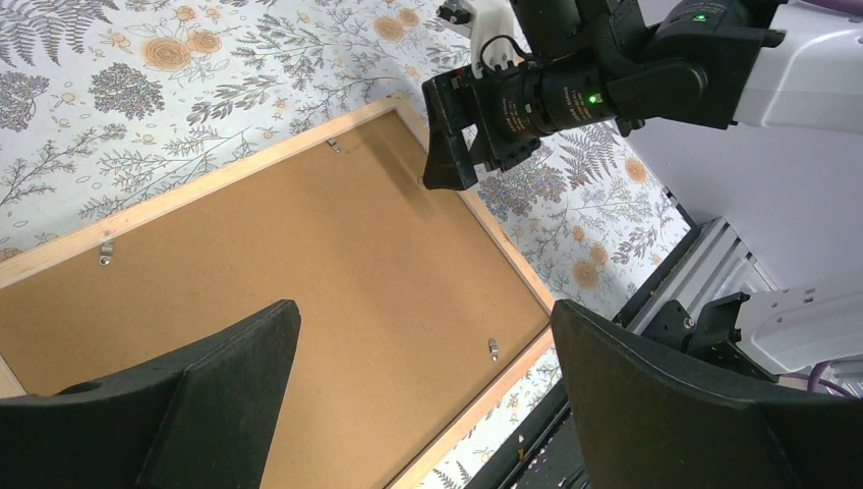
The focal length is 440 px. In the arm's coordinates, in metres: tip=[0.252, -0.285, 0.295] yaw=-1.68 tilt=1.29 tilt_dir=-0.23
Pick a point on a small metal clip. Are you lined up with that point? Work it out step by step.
Small metal clip: at (106, 254)
Spot straight below the gripper: (309, 380)
Offset right in the image: about -0.177 m
Offset up in the image: about 0.093 m
Image right, in the arm's axes = (cos(yaw), sin(yaw)) = (cos(-1.68), sin(-1.68)) = (-0.109, -0.994)
Image up, in the arm's axes = (-sin(yaw), cos(yaw)) = (0.994, -0.109)
Move = offset right * image right + offset up * image up = -0.177 * (-0.109, -0.994) + 0.093 * (0.994, -0.109) = (0.112, 0.166) m
Target = tip + move = (0.252, -0.285) + (0.112, 0.166) = (0.364, -0.119) m
Length of the move = sqrt(0.112^2 + 0.166^2) = 0.200 m
Lined up (within 0.02 m)? 0.200 >= 0.02, so no
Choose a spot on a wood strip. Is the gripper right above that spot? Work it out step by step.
Wood strip: at (436, 450)
Spot straight below the gripper: (309, 380)
Offset right in the image: about 0.123 m
Offset up in the image: about -0.059 m
Image right, in the arm's axes = (cos(yaw), sin(yaw)) = (cos(-1.68), sin(-1.68)) = (-0.109, -0.994)
Image up, in the arm's axes = (-sin(yaw), cos(yaw)) = (0.994, -0.109)
Move = offset right * image right + offset up * image up = 0.123 * (-0.109, -0.994) + (-0.059) * (0.994, -0.109) = (-0.072, -0.116) m
Target = tip + move = (0.252, -0.285) + (-0.072, -0.116) = (0.180, -0.401) m
Length of the move = sqrt((-0.072)^2 + (-0.116)^2) = 0.137 m
Lined up (within 0.02 m)? 0.137 >= 0.02, so no
